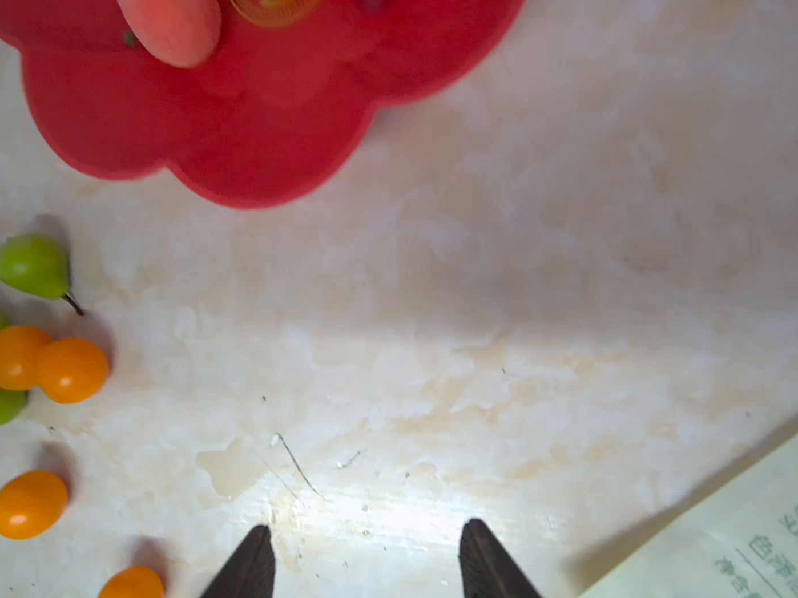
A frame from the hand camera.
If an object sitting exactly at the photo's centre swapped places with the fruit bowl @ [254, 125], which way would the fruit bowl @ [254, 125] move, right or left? right
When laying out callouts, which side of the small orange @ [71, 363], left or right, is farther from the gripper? left
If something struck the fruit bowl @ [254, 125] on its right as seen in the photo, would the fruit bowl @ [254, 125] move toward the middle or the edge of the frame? the edge
